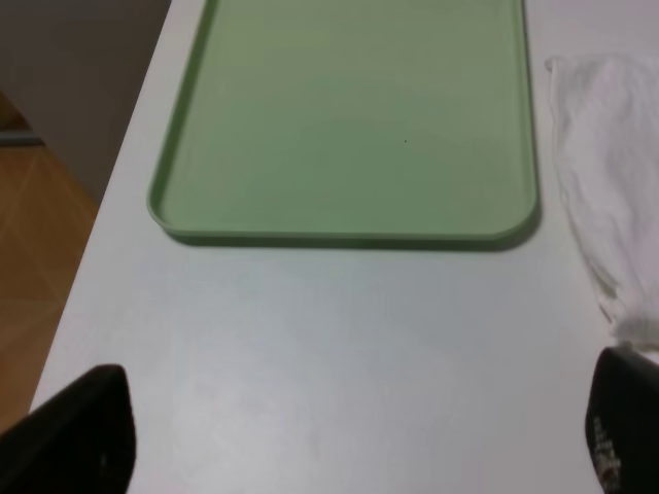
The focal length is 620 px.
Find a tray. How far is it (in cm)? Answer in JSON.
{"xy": [350, 114], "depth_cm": 44.7}
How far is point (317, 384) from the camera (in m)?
0.351
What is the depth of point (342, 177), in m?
0.421
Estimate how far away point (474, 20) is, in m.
0.478
